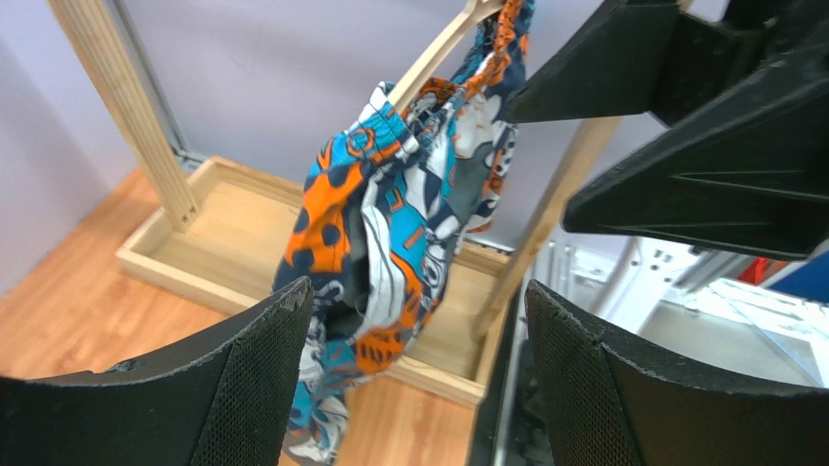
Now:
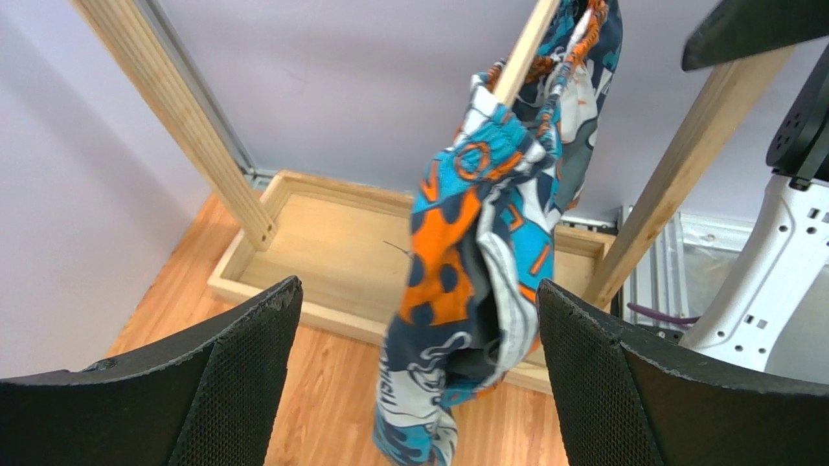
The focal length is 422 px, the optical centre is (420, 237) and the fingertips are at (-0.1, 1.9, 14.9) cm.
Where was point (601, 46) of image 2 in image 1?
[505, 85]
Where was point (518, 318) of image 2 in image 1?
[385, 278]
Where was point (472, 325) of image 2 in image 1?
[347, 279]
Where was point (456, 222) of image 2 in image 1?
[340, 187]
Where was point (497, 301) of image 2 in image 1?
[369, 260]
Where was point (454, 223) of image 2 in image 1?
[338, 188]
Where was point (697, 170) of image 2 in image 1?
[566, 196]
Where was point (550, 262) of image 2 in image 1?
[422, 242]
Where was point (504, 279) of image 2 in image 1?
[378, 244]
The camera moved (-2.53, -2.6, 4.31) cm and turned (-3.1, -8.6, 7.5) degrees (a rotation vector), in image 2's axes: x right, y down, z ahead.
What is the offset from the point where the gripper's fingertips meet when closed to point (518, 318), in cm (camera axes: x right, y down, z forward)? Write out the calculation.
Match in image 1: (385, 278)
Lens distortion: small
With the camera's turn undone = (385, 278) rotated by (3.1, 8.6, -7.5) degrees = (452, 255)
Shift in x = 452 - 518 = -66 px
Pixels from centre = 452 - 420 = 32 px
Depth = (focal length × move right - pixels from centre × move ahead) / shift = (422 × (-2.53) - 32 × 4.31) / (-66) = (-1067.66 - 137.92) / (-66) = -1205.58 / (-66) = 18.3 cm
Right of the camera = (x - centre x) × depth / focal length = (518 - 420) × 18.3 / 422 = 4.2 cm
Down from the camera = (y - centre y) × depth / focal length = (318 - 237) × 18.3 / 422 = 3.5 cm
From the fingertips = (right, down, depth) - fingertips = (4.2, 3.5, 18.3) - (-0.1, 1.9, 14.9) = (4.3, 1.6, 3.4) cm
Between the fingers? no
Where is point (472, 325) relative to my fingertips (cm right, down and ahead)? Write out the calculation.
Match in image 1: (347, 279)
Lens distortion: small
With the camera's turn undone = (347, 279) rotated by (3.1, 8.6, -7.5) degrees = (416, 261)
Shift in y = 261 - 325 = -64 px
Pixels from centre = 261 - 237 = 24 px
Depth = (focal length × move down - pixels from centre × move ahead) / shift = (422 × (-2.6) - 24 × 4.31) / (-64) = (-1097.2 - 103.44) / (-64) = -1200.64 / (-64) = 18.8 cm
Right of the camera = (x - centre x) × depth / focal length = (472 - 420) × 18.8 / 422 = 2.3 cm
Down from the camera = (y - centre y) × depth / focal length = (325 - 237) × 18.8 / 422 = 3.9 cm
From the fingertips = (right, down, depth) - fingertips = (2.3, 3.9, 18.8) - (-0.1, 1.9, 14.9) = (2.4, 2.0, 3.9) cm
Between the fingers? no
